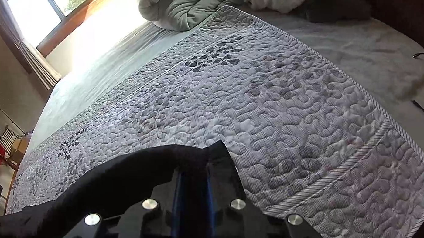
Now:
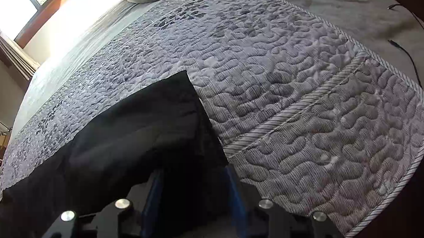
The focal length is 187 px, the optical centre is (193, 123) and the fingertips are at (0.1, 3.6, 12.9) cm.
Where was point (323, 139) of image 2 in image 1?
[339, 214]
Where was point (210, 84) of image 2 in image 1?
[246, 153]
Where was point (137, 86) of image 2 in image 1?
[171, 138]
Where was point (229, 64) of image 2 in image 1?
[265, 132]
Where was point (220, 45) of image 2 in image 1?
[256, 106]
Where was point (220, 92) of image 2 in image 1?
[255, 163]
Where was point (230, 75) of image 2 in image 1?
[266, 145]
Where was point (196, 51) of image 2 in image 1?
[232, 110]
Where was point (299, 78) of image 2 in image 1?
[327, 153]
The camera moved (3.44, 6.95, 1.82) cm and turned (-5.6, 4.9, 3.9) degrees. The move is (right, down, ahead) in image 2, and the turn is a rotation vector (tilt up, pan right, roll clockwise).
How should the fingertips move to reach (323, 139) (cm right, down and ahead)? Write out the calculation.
Match in image 1: (339, 214)
Lens distortion: too large to triangulate
Depth by eye ≈ 16.8 cm
Right of the camera ≈ 14.3 cm
Down from the camera ≈ 1.8 cm
Offset = (right, down, depth) − fingertips = (14.3, 1.8, 16.8) − (0.1, 3.6, 12.9) = (14.2, -1.8, 3.9) cm
If I closed now, would that point be between the fingertips? no
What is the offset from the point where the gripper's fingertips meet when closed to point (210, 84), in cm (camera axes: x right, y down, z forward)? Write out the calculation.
Match in image 1: (246, 153)
Lens distortion: small
With the camera's turn undone = (246, 153) rotated by (5.6, -4.9, -3.9) degrees = (230, 131)
Disparity in y = 131 − 84 = 47 px
Pixels from centre = 131 − 123 = 8 px
Depth = (focal length × move down − pixels from centre × move ahead) ÷ disparity = (187 × 6.95 − 8 × 1.82) ÷ 47 = (1299.65 − 14.56) ÷ 47 = 1285.09 ÷ 47 = 27.3 cm
Right of the camera = (x − centre x) × depth ÷ focal length = (210 − 193) × 27.3 ÷ 187 = 2.5 cm
Down from the camera = (y − centre y) × depth ÷ focal length = (84 − 123) × 27.3 ÷ 187 = -5.7 cm
Offset = (right, down, depth) − fingertips = (2.5, -5.7, 27.3) − (0.1, 3.6, 12.9) = (2.4, -9.3, 14.4) cm
If I closed now, would that point be between the fingertips? no
